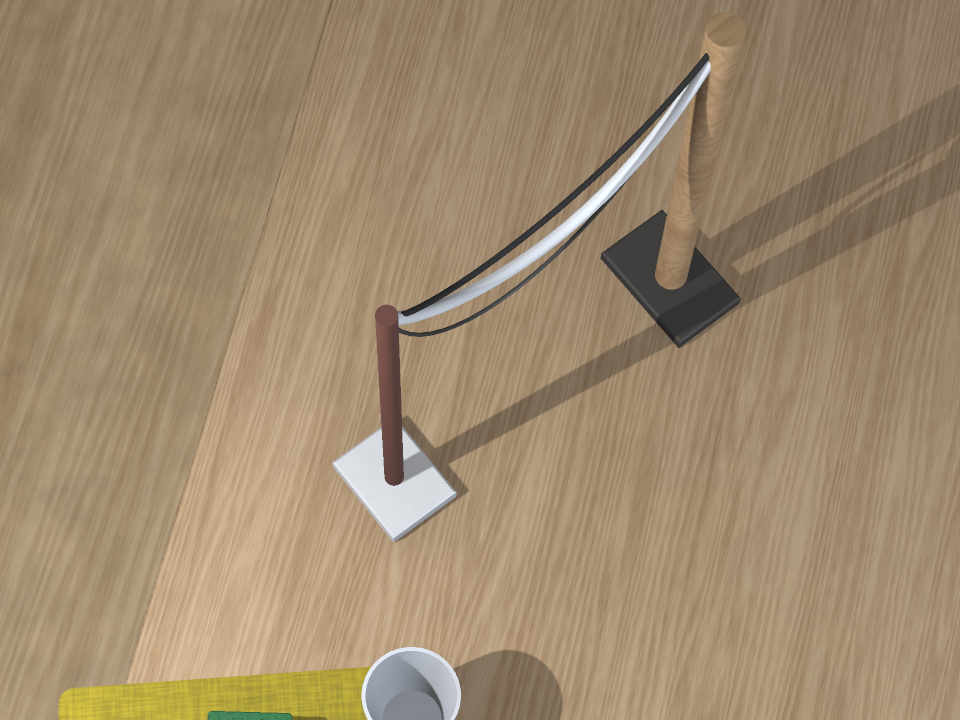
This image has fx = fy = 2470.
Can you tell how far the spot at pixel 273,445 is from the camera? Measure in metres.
2.04 m
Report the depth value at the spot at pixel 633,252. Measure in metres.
2.09 m
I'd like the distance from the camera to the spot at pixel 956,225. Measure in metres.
2.12 m
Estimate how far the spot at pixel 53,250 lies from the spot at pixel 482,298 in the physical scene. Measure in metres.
1.02 m
